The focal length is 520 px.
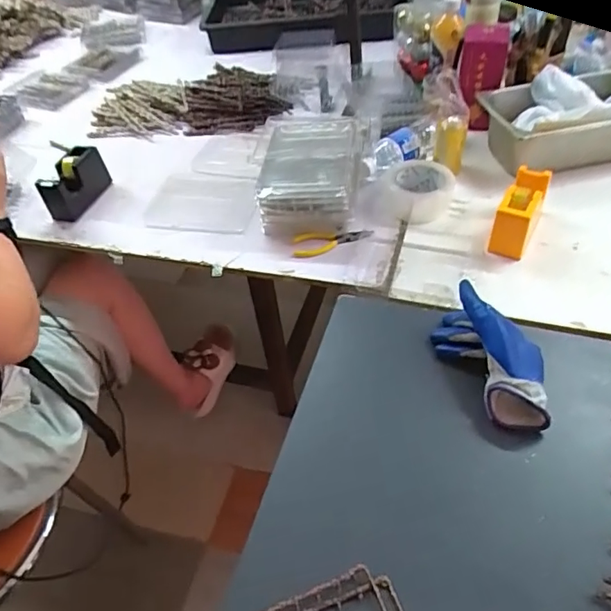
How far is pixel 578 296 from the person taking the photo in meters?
0.739

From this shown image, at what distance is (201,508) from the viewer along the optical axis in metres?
1.326

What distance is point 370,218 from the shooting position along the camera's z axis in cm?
85.3

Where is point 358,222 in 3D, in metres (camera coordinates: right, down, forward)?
(0.083, -0.130, 0.822)

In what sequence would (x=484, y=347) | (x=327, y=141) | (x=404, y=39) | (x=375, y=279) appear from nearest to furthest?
(x=484, y=347) → (x=375, y=279) → (x=327, y=141) → (x=404, y=39)

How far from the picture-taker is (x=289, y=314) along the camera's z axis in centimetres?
166.7

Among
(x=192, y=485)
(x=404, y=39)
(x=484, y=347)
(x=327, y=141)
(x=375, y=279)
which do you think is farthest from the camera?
(x=192, y=485)

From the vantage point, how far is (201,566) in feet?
3.818

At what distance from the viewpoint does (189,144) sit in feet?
3.692

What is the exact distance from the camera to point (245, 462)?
136.4 centimetres

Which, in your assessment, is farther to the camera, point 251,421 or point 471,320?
point 251,421

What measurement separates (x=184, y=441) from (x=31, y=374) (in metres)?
0.605

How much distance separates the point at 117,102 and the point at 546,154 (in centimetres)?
89.0

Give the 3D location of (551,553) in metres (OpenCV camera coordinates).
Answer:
(0.234, 0.236, 0.501)

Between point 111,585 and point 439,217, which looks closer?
point 439,217

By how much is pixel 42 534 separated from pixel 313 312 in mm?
766

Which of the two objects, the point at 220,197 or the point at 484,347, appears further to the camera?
the point at 220,197

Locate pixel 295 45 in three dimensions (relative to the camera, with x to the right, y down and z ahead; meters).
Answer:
(-0.029, -0.724, 1.451)

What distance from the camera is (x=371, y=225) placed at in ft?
2.754

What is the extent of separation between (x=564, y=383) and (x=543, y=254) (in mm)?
245

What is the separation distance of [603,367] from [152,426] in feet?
3.530

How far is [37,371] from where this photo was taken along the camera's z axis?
824mm

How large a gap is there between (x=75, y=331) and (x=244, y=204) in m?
0.378
